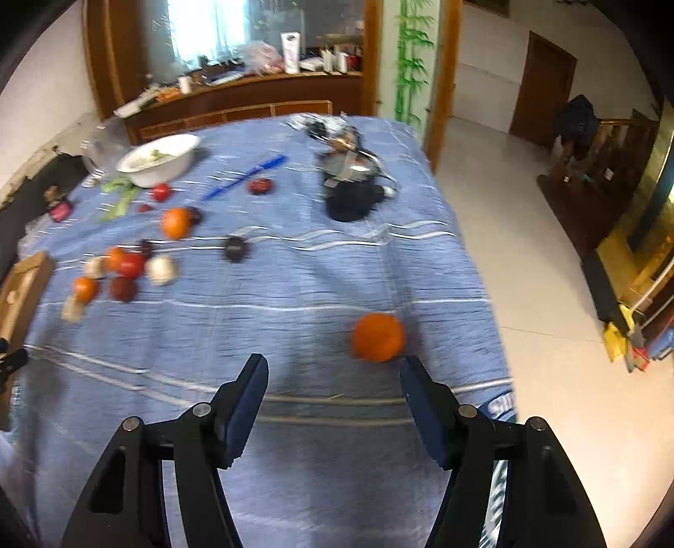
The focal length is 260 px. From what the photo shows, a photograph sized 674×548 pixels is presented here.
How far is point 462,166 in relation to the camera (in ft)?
6.333

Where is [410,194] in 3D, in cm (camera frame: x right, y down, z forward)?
(8.8, -10.9, 27.2)

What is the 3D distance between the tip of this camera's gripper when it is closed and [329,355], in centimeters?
5.0

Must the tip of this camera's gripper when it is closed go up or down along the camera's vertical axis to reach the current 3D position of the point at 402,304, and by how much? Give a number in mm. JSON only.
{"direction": "up", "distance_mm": 26}

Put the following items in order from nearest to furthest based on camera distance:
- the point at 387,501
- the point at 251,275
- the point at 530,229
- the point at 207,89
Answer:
1. the point at 387,501
2. the point at 251,275
3. the point at 207,89
4. the point at 530,229

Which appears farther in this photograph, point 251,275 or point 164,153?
point 164,153

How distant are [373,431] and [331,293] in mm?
111

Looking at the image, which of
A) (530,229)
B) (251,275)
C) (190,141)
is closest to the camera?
(251,275)

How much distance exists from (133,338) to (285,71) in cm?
91.0

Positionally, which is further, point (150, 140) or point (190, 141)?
point (150, 140)

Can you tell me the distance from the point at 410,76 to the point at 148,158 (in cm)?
88.8

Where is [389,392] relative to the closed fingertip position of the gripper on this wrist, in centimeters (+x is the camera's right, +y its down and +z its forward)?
(3.6, 3.1, 3.0)

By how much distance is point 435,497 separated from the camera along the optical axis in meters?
0.107

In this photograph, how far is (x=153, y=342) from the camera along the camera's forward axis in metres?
0.184

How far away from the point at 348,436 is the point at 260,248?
0.599 ft

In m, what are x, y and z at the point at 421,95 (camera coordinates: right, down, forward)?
(0.331, -0.734, 0.726)

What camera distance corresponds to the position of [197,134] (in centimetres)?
46.9

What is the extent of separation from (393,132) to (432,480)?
516mm

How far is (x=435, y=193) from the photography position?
274mm

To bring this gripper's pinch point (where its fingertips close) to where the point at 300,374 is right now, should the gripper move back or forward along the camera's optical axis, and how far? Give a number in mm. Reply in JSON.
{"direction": "forward", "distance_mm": 41}

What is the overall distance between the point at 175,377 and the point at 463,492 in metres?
0.199

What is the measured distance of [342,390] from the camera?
0.532 feet

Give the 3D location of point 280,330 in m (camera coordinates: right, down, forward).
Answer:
(-0.040, 0.030, 0.191)

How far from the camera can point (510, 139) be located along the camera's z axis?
2710 mm

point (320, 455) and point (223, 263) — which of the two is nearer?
point (320, 455)

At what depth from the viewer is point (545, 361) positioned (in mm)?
916

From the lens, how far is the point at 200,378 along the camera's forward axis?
0.550ft
